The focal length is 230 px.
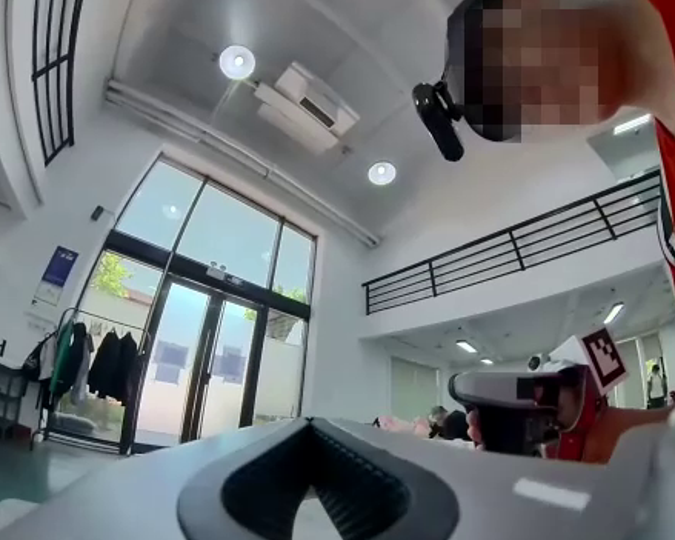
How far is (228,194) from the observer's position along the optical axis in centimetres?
414.2

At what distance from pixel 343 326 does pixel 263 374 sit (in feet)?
6.314

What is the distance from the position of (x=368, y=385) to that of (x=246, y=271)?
11.235ft

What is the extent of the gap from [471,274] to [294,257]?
342.6 centimetres

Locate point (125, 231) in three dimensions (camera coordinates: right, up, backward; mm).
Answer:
(-2962, 664, -2528)

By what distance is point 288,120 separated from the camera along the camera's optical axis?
376.4 centimetres

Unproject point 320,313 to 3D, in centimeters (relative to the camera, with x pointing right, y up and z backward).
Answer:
(-31.7, -81.4, -431.5)

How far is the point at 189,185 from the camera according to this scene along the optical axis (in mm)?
3594

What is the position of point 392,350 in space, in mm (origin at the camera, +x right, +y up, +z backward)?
(1455, -2022, -5667)

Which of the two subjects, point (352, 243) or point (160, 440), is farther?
point (352, 243)

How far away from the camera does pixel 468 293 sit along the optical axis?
3.773m

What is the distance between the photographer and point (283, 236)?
4804 millimetres

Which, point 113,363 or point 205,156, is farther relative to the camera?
point 205,156

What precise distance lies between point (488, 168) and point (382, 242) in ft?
9.621

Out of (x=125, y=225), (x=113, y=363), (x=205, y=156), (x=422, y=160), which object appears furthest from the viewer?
(x=422, y=160)

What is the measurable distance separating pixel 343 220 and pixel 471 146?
3536mm

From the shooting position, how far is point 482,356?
20.161 feet

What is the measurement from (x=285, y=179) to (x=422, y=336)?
15.155 feet

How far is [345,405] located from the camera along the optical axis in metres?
3.933

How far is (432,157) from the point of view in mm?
5290

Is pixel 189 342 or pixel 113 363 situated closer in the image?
pixel 113 363

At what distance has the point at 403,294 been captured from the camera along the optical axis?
470.3 centimetres

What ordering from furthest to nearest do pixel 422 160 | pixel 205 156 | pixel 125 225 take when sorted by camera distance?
1. pixel 422 160
2. pixel 205 156
3. pixel 125 225
